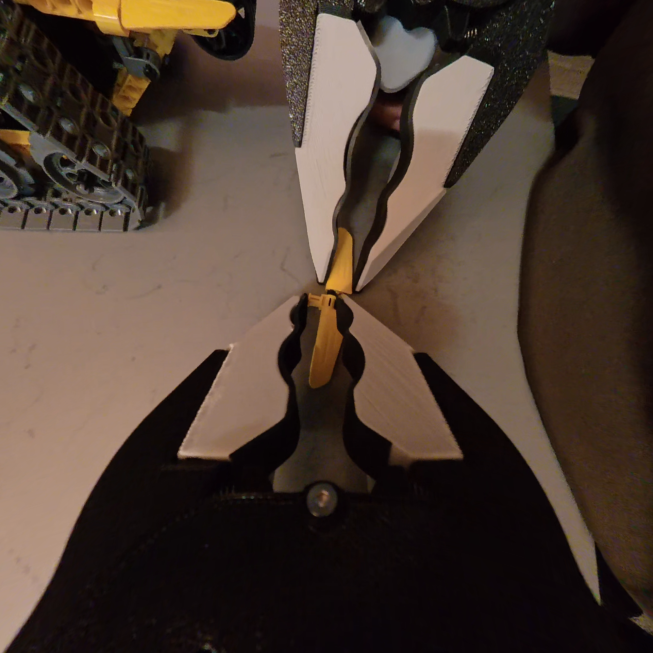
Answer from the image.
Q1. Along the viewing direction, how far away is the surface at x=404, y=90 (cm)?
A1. Depth: 14.5 centimetres.

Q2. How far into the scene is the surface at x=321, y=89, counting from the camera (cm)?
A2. Approximately 10.5 centimetres.

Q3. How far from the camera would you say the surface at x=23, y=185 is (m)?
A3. Maybe 0.135 metres.

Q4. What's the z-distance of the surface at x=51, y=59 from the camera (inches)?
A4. Roughly 3.9 inches.

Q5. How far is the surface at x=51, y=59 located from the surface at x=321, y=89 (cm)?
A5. 9.9 centimetres

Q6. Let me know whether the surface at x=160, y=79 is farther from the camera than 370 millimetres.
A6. No

